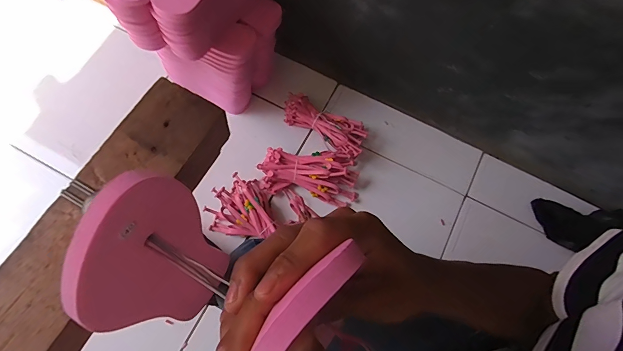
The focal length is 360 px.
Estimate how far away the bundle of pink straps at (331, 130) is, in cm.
84.9
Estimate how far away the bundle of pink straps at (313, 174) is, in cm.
81.3
